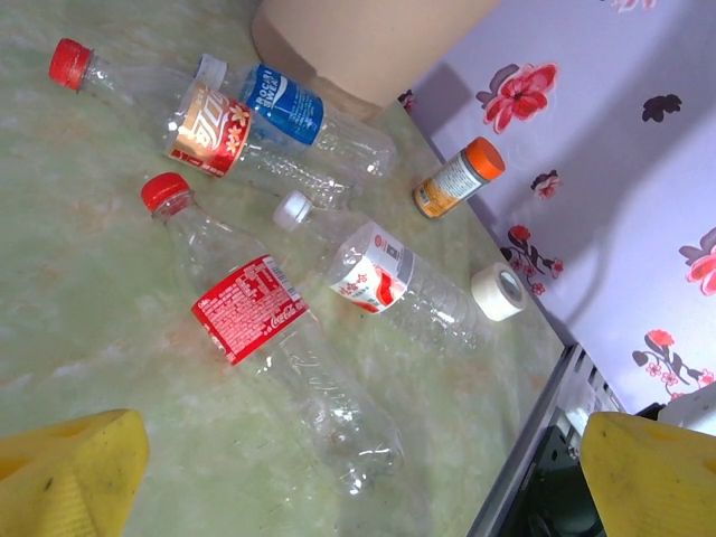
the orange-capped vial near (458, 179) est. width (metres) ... 0.050
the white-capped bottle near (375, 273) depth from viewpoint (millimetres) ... 362
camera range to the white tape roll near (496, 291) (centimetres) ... 52.6
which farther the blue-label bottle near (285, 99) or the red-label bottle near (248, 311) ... blue-label bottle
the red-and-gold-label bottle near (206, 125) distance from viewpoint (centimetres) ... 31.7
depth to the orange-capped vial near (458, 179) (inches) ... 20.6
